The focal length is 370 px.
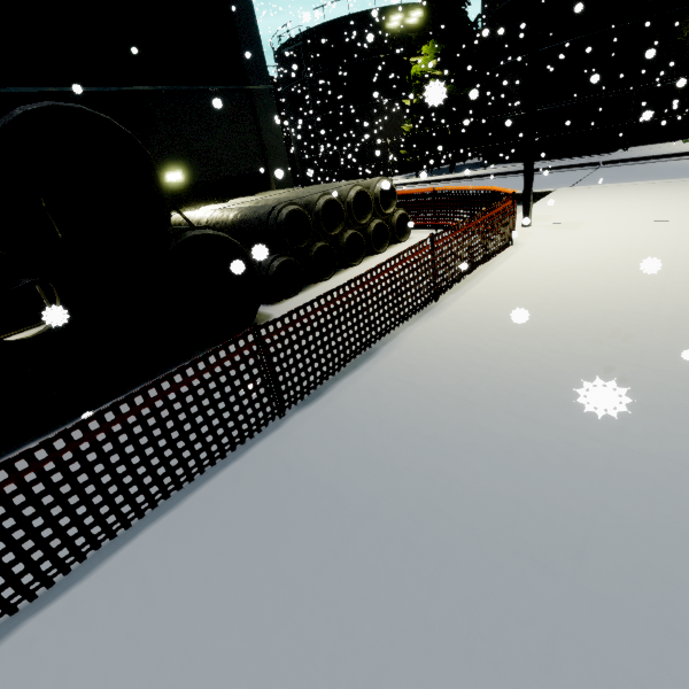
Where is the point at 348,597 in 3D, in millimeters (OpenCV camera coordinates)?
(27, 1532, 2254)

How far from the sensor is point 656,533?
2236 millimetres

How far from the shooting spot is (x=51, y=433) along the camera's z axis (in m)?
4.85

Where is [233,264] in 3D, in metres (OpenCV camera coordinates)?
(-1.31, -0.94, 4.36)

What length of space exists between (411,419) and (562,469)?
129cm

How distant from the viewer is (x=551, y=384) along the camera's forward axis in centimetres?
365

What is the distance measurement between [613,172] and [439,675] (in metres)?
19.9

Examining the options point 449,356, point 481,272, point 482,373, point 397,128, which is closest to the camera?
point 482,373

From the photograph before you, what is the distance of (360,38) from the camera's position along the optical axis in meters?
29.1

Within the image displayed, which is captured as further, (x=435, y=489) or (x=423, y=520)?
(x=435, y=489)

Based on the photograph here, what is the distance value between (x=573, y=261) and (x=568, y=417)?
450 centimetres

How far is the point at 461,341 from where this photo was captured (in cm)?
471

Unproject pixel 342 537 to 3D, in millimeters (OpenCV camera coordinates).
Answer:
(-9, 1363, 2617)

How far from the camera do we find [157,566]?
2685 mm

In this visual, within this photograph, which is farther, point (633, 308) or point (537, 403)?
point (633, 308)

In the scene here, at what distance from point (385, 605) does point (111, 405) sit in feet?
7.52

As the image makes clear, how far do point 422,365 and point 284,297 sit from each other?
4.24m

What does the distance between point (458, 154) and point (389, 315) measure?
1151 inches

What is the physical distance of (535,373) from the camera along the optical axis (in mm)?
3834

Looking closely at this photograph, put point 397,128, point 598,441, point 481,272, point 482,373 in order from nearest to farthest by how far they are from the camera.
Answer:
1. point 598,441
2. point 482,373
3. point 481,272
4. point 397,128

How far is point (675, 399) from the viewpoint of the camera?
10.4ft

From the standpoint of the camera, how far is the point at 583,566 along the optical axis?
2165 mm

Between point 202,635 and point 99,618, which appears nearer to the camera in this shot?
point 202,635
